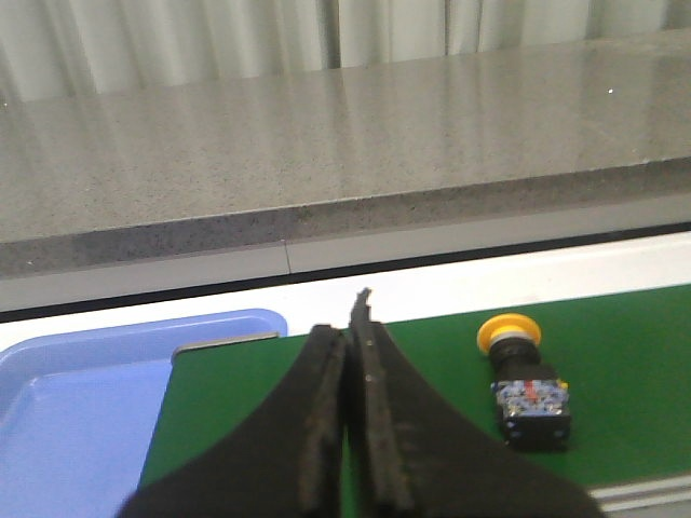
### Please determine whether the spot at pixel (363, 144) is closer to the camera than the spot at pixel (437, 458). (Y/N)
N

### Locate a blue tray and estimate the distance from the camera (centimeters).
(76, 399), 44.9cm

